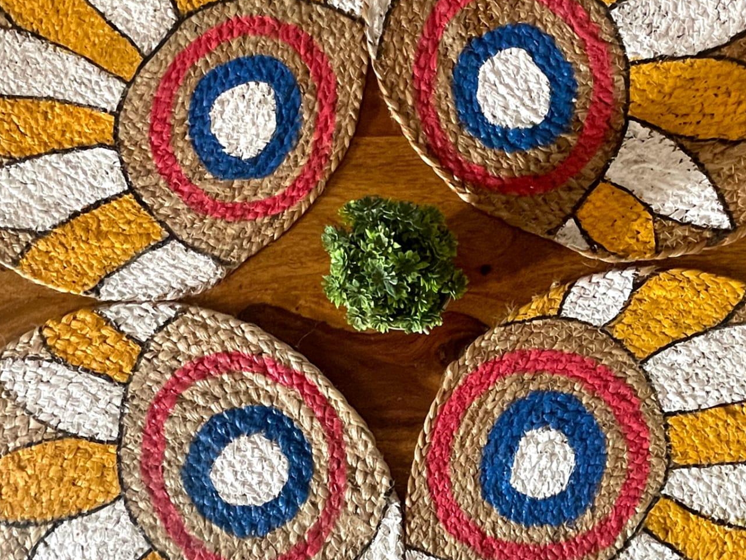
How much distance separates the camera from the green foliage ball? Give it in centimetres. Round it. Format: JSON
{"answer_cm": 67}
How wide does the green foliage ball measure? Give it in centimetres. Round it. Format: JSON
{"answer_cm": 10}
